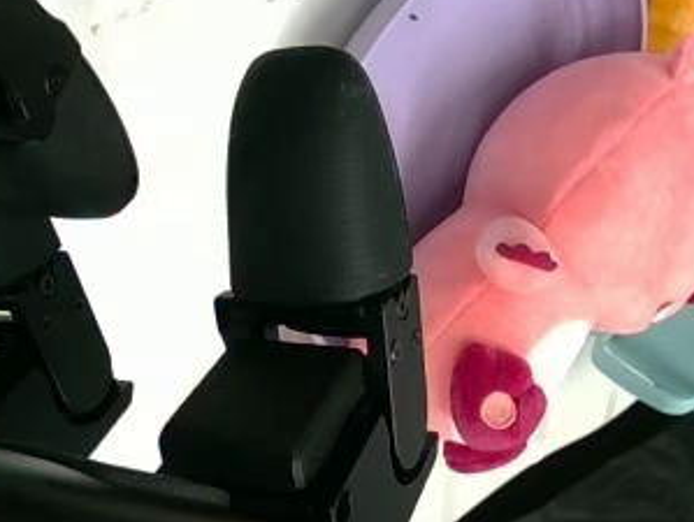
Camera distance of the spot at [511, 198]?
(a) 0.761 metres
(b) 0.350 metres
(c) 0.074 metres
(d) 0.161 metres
(b) 0.350 metres
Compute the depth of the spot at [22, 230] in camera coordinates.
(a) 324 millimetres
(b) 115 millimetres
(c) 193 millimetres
(b) 115 millimetres
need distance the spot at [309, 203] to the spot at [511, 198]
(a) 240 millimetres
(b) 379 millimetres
(a) 240 millimetres
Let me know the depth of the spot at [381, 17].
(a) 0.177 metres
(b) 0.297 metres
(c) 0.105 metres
(b) 0.297 metres
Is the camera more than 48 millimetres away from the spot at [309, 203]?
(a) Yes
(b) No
(a) Yes
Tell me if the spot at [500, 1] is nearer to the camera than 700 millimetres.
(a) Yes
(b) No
(a) Yes
